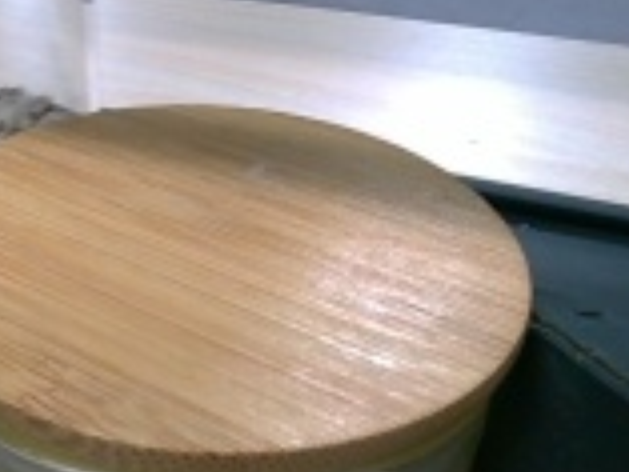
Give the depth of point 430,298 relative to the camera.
0.089 metres
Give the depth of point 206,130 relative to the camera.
0.124 metres
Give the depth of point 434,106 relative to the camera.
0.440 metres
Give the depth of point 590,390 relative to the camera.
0.087 metres
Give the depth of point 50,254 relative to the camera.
0.086 metres
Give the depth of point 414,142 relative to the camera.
0.407 metres
